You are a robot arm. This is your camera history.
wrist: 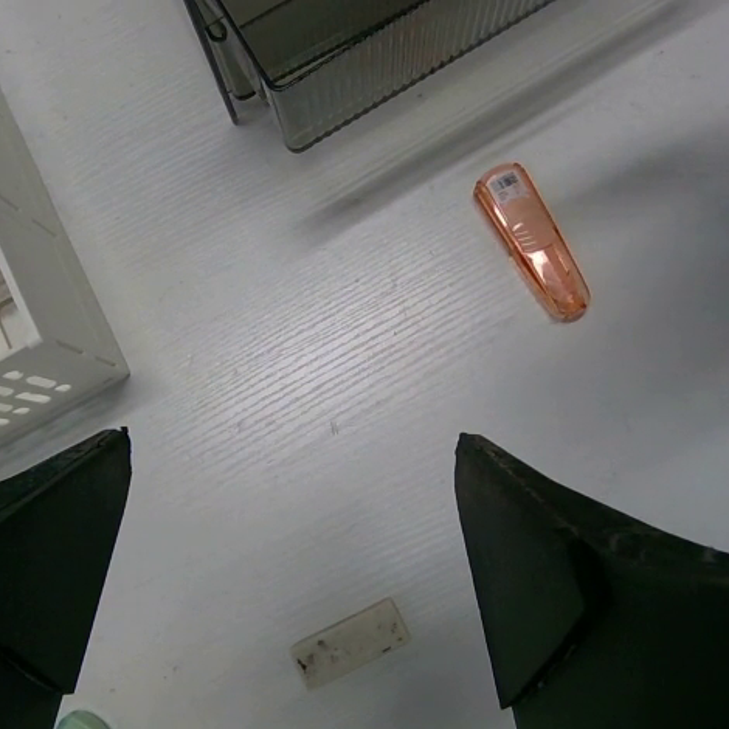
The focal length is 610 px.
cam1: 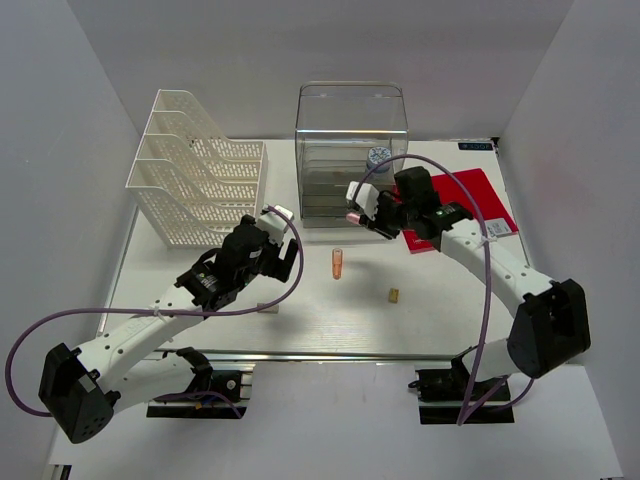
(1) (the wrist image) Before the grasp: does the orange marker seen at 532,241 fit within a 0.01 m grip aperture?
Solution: nope
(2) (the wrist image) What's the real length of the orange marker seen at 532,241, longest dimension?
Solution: Roughly 0.088 m at its longest.
